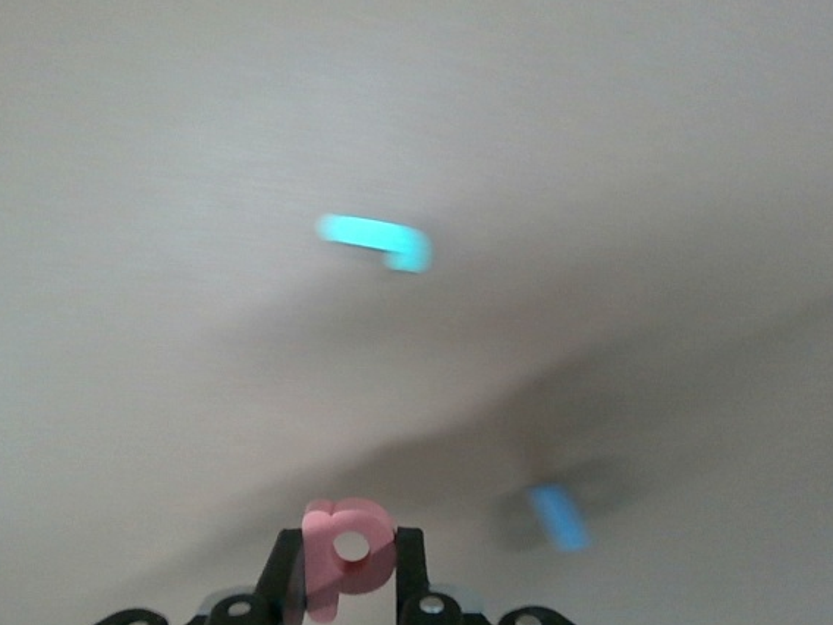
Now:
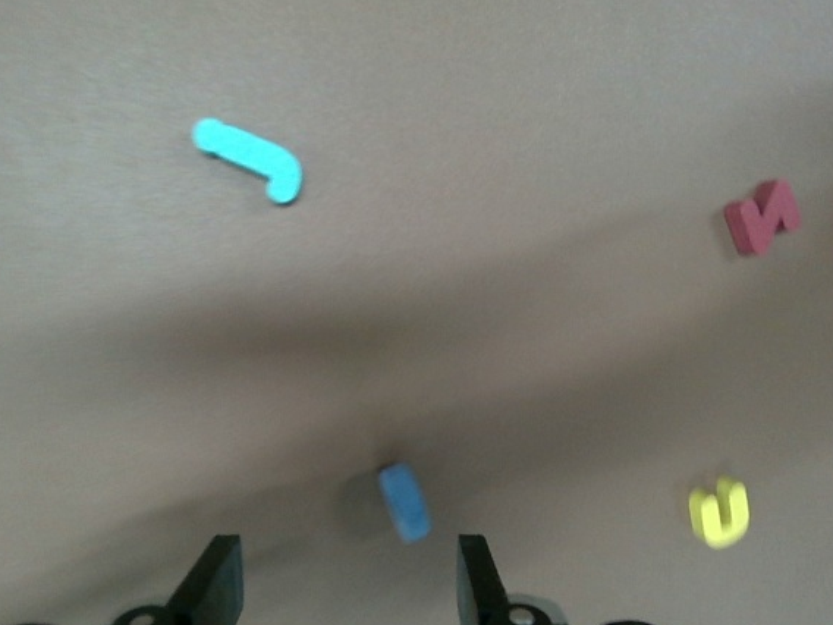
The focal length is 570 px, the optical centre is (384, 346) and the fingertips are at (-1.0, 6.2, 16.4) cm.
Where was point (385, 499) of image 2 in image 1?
[535, 513]
